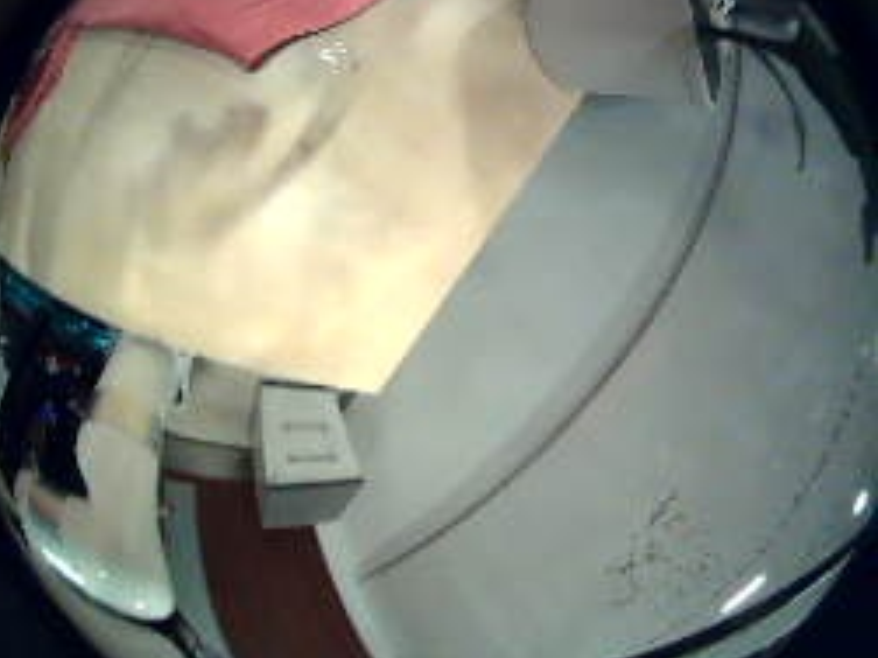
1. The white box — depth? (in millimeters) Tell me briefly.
About 863mm from the camera.
